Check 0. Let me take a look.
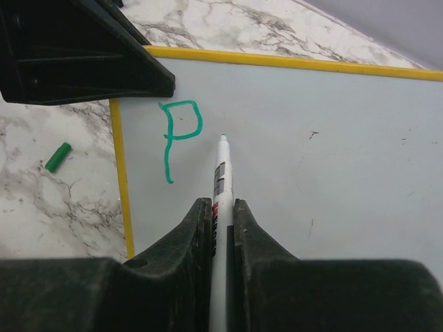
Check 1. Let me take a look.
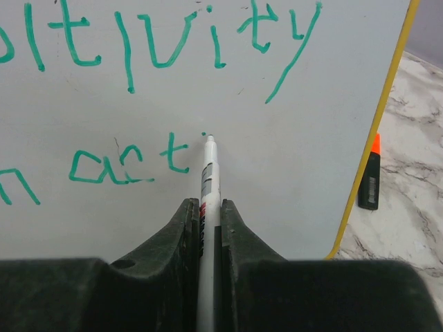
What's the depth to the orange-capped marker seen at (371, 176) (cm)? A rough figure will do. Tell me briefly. Looks like 37 centimetres.
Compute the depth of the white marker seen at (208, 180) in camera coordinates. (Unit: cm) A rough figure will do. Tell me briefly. Somewhere near 15 centimetres.
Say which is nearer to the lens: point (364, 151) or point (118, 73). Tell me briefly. Should be point (118, 73).
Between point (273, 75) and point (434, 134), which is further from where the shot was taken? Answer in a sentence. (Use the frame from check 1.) I think point (434, 134).
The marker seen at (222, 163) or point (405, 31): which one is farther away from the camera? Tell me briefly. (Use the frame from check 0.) Point (405, 31), I'd say.
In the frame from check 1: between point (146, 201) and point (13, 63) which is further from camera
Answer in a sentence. Point (146, 201) lies farther out.
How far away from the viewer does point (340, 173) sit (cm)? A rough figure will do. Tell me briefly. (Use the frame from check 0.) Around 23 centimetres.
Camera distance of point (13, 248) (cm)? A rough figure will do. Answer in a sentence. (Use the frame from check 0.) It's about 35 centimetres away.
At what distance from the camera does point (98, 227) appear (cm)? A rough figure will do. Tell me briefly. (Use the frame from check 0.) Roughly 37 centimetres from the viewpoint.
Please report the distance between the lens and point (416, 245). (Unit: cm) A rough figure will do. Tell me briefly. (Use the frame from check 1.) Somewhere near 36 centimetres.
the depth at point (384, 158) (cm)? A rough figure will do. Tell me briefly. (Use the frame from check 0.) About 23 centimetres.
